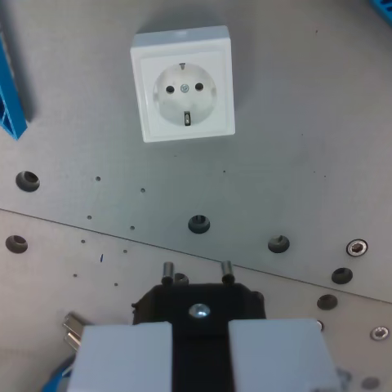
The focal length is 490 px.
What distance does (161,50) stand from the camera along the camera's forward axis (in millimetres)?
299

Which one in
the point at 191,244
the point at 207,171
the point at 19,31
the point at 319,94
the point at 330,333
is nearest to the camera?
the point at 19,31

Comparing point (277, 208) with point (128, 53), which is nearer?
point (128, 53)

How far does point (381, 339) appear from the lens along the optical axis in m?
0.472

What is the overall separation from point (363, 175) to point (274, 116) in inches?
3.49

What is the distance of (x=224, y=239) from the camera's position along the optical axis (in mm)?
416

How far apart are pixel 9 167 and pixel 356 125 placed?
0.266 m

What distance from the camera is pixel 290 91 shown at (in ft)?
1.183

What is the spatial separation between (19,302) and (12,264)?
41mm

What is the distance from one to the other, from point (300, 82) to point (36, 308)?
299mm

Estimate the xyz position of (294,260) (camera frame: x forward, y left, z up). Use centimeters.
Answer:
(42.7, -8.5, -5.5)

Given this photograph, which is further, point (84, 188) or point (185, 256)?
point (185, 256)

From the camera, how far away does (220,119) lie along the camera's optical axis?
317 millimetres

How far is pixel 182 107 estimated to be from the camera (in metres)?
0.329

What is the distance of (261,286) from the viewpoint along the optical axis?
1.445 feet

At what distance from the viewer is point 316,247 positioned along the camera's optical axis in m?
0.422

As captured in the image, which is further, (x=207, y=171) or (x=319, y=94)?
(x=207, y=171)

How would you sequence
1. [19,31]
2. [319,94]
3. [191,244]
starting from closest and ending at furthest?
[19,31]
[319,94]
[191,244]

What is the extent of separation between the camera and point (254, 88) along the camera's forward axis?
35.9 cm

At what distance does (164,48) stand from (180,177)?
0.385 ft

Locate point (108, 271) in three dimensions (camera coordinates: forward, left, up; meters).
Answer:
(0.429, 0.076, -0.066)

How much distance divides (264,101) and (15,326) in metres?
0.304

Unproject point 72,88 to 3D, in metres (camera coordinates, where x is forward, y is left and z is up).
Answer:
(0.356, 0.089, 0.078)
